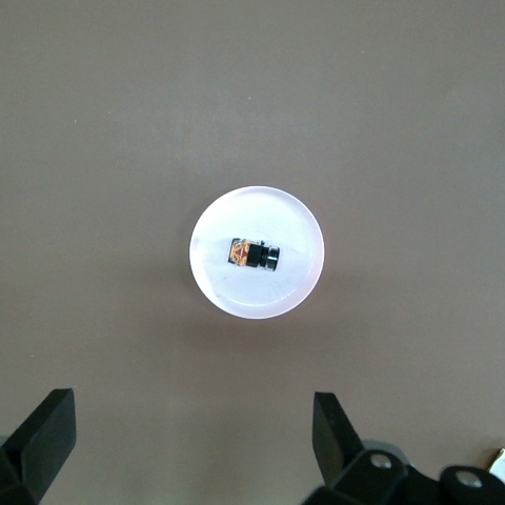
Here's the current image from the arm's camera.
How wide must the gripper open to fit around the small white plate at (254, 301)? roughly 186 mm
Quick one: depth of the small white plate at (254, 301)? roughly 583 mm
